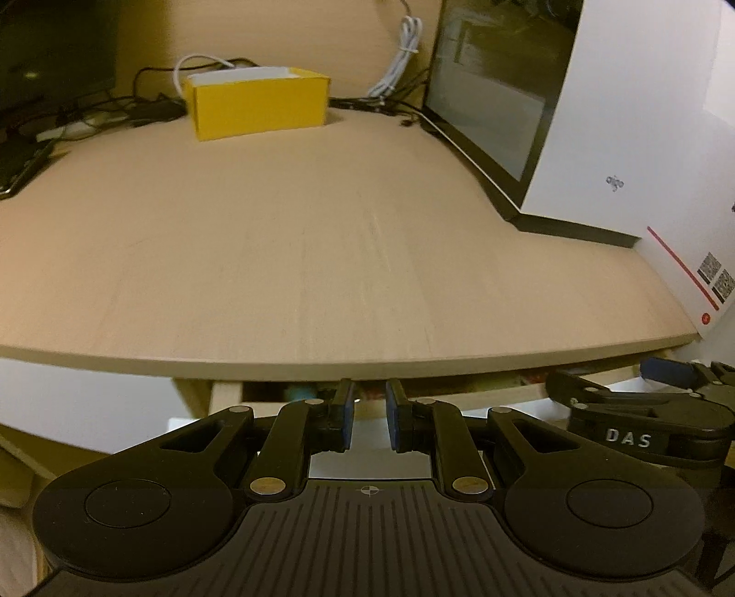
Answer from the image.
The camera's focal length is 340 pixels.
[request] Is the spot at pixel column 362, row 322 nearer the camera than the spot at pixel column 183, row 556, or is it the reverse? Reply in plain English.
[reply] the spot at pixel column 183, row 556
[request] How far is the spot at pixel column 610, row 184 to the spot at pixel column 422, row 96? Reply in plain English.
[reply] About 402 mm apart.
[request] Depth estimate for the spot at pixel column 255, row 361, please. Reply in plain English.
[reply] The camera is 157 mm from the spot at pixel column 255, row 361.
